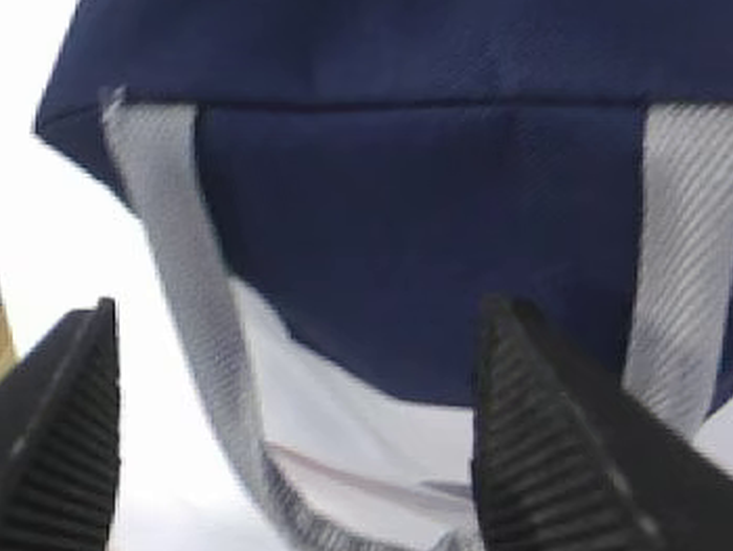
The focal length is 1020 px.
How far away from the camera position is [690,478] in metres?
0.085

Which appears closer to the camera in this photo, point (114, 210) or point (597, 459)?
point (597, 459)

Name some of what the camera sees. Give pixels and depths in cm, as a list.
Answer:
- grey handle (195, 315): 22.6 cm

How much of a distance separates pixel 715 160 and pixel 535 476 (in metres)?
0.108

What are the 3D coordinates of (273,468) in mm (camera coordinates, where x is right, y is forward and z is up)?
(-22, 245, -44)

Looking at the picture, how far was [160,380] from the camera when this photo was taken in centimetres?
43.1

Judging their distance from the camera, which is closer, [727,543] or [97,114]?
[727,543]

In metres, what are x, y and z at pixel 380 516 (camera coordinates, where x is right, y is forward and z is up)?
(0.003, 0.259, -0.058)

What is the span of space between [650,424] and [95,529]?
5.7 cm

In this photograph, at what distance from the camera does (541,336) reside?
0.108 m

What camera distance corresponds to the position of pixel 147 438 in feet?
1.372

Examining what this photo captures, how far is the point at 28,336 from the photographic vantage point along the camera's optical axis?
46.1 centimetres

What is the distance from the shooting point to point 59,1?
0.597 metres

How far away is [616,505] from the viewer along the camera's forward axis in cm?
8.1

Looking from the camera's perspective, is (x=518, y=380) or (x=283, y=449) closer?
(x=518, y=380)

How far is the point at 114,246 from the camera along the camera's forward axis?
0.477m

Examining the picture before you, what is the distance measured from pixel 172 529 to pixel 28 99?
26.9cm

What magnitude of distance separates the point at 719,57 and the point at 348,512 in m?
0.136
